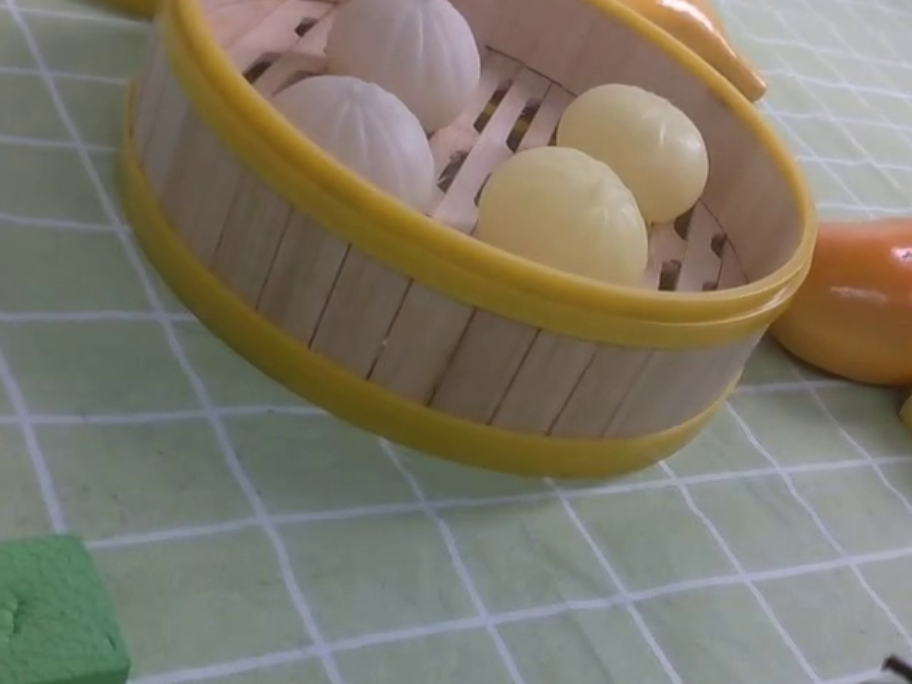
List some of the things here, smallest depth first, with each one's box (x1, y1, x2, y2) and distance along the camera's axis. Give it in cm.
- white egg: [272, 76, 434, 209], 35.6 cm
- pale yellow ball: [475, 147, 648, 285], 37.7 cm
- pale yellow ball: [555, 84, 709, 224], 43.7 cm

